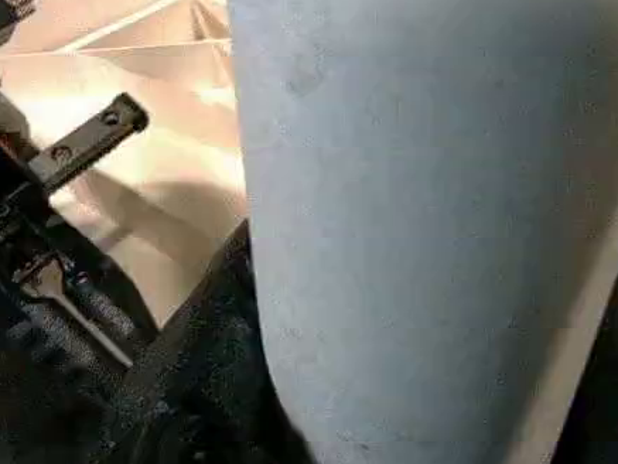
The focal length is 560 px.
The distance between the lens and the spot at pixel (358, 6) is 4.4 centimeters.
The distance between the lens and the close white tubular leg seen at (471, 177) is 4.8 centimeters.
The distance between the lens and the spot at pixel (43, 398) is 21.3 centimeters.
